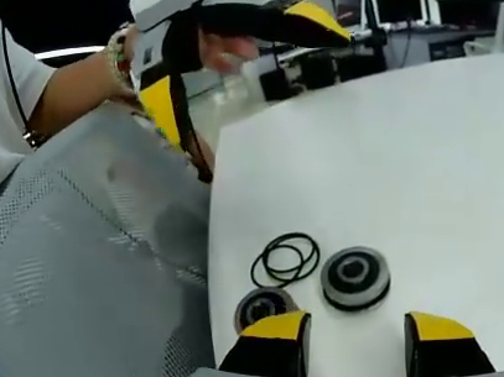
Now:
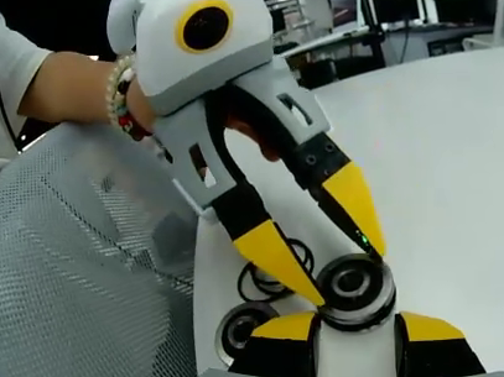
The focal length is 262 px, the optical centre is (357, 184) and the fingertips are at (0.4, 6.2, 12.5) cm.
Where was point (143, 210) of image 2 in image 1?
[145, 201]
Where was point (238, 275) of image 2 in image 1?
[252, 262]
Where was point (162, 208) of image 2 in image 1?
[166, 199]
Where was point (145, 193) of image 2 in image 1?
[148, 185]
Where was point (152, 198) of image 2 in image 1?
[156, 189]
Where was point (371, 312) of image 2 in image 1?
[371, 296]
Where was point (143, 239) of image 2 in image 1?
[146, 229]
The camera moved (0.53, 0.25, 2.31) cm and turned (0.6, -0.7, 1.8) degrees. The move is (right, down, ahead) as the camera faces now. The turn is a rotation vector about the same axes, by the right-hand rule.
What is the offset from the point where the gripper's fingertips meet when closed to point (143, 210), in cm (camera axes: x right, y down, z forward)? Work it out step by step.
Same point in image 1: (145, 201)
Lens distortion: too large to triangulate
Depth ≈ 20.1 cm
Right of the camera ≈ -22.0 cm
Down from the camera ≈ 2.7 cm
Offset = (right, down, depth) - fingertips = (-22.0, 2.7, 20.1) - (0.4, 6.2, 12.5) = (-22.4, -3.5, 7.6) cm
If I closed now, would that point be between the fingertips? no
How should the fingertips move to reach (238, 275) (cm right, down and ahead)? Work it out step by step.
Same point in image 1: (252, 262)
Lens distortion: too large to triangulate
Depth ≈ 16.6 cm
Right of the camera ≈ -8.5 cm
Down from the camera ≈ 6.5 cm
Offset = (right, down, depth) - fingertips = (-8.5, 6.5, 16.6) - (0.4, 6.2, 12.5) = (-8.9, 0.3, 4.1) cm
If I closed now, would that point be between the fingertips? no
